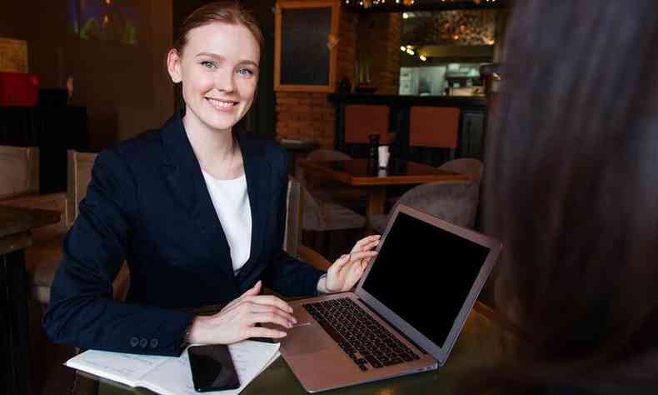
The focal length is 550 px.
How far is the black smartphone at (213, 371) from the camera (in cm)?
87.2
